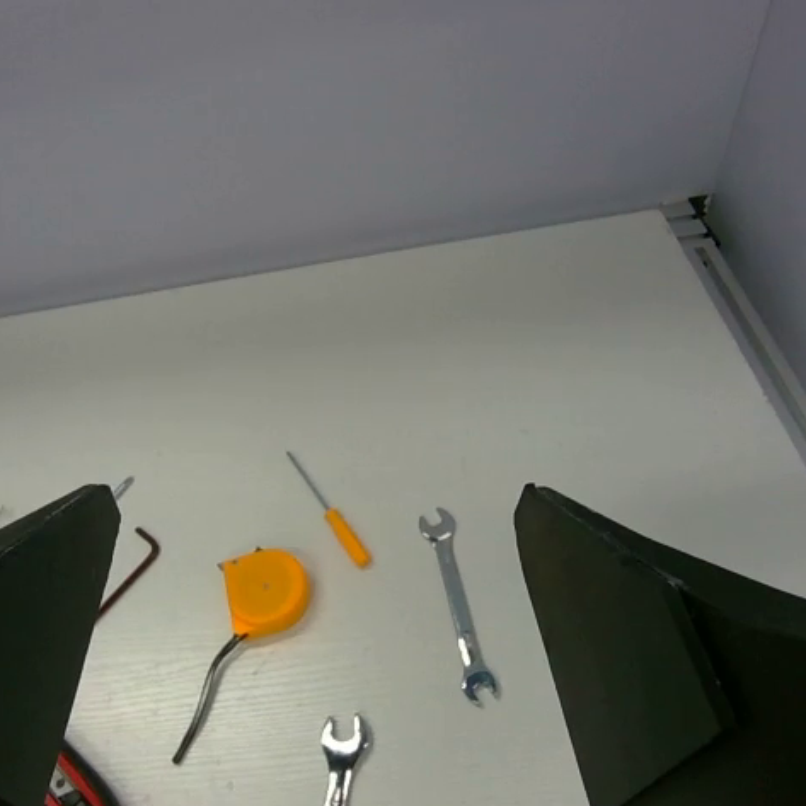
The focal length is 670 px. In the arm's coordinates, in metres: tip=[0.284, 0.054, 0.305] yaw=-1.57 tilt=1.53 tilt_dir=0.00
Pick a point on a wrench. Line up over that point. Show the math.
Wrench: pixel (457, 605)
Going straight down, the gripper lands at: (419, 770)
Gap right in the picture ≈ 0.033 m
Gap up in the picture ≈ 0.096 m
Picture right, in the arm's axes = (cos(yaw), sin(yaw)) = (cos(-1.57), sin(-1.57)) = (0.001, -1.000)
Picture up, in the arm's axes = (-sin(yaw), cos(yaw)) = (1.000, 0.001)
Move = gap right × picture right + gap up × picture up = 0.033 × (0.001, -1.000) + 0.096 × (1.000, 0.001) = (0.096, -0.033) m
Goal = tip + move = (0.284, 0.054) + (0.096, -0.033) = (0.380, 0.021) m
Distance to move = √(0.096² + (-0.033)²) = 0.102 m
Already lined up (within 0.02 m)? 0.102 ≥ 0.02, so no
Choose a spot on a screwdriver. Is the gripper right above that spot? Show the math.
Screwdriver: pixel (336, 515)
Going straight down, the gripper lands at: (419, 770)
Gap right in the picture ≈ -0.045 m
Gap up in the picture ≈ 0.170 m
Picture right, in the arm's axes = (cos(yaw), sin(yaw)) = (cos(-1.57), sin(-1.57)) = (0.001, -1.000)
Picture up, in the arm's axes = (-sin(yaw), cos(yaw)) = (1.000, 0.001)
Move = gap right × picture right + gap up × picture up = -0.045 × (0.001, -1.000) + 0.170 × (1.000, 0.001) = (0.170, 0.045) m
Goal = tip + move = (0.284, 0.054) + (0.170, 0.045) = (0.454, 0.099) m
Distance to move = √(0.170² + 0.045²) = 0.176 m
Lined up (within 0.02 m)? 0.176 ≥ 0.02, so no
